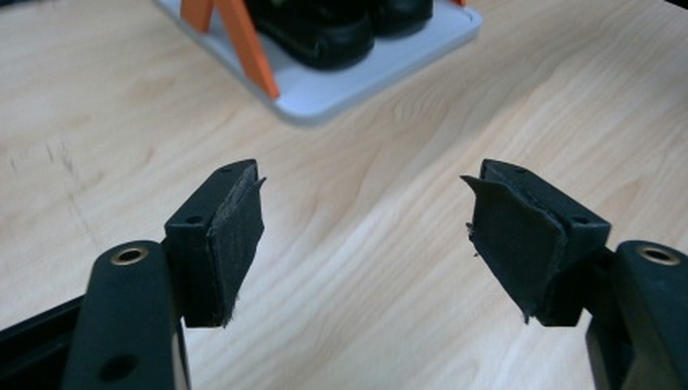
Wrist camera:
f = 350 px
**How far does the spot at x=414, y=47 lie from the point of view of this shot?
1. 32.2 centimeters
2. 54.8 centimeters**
1

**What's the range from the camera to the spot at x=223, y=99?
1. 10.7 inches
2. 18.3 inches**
1

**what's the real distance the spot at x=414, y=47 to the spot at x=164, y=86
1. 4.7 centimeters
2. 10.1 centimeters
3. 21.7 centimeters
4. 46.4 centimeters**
3

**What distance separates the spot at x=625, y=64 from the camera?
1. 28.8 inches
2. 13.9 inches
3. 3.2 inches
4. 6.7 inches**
2

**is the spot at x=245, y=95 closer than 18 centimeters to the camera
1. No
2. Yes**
1

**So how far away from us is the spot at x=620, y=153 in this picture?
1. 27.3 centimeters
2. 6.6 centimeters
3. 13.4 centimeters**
1

